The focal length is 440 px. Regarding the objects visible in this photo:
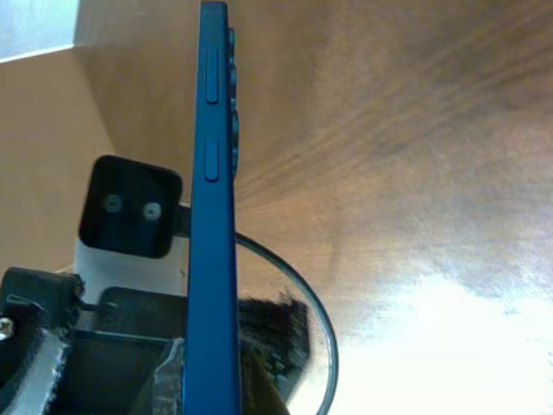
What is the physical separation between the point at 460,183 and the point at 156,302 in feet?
0.577

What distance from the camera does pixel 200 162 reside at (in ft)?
0.339

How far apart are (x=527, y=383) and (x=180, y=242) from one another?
0.212 m

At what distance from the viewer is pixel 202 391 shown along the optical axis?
0.070 metres

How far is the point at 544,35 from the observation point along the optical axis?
0.650 feet

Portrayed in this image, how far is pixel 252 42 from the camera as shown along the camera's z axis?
14.25 inches

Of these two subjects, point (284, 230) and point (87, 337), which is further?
point (284, 230)

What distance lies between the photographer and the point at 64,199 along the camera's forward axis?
31.18 inches

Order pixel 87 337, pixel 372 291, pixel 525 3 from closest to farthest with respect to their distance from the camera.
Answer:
pixel 87 337 < pixel 525 3 < pixel 372 291

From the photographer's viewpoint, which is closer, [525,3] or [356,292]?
[525,3]

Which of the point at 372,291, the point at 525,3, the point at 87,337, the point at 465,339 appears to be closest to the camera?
the point at 87,337

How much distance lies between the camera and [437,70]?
0.242m

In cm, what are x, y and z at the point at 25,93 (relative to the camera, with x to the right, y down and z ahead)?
(-48.6, -22.0, 78.8)

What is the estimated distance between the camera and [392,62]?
26.2cm

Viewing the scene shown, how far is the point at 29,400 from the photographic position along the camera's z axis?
10.8 centimetres

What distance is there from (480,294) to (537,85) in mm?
121

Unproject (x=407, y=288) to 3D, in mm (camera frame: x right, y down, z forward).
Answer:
(89, 56, 317)

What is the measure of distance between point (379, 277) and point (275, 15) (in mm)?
210

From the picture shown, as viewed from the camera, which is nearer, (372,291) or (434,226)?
(434,226)

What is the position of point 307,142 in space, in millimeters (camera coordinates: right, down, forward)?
(23, -51, 349)

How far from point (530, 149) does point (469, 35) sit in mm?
61

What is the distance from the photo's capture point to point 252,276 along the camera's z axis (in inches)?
20.20

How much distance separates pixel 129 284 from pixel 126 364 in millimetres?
36
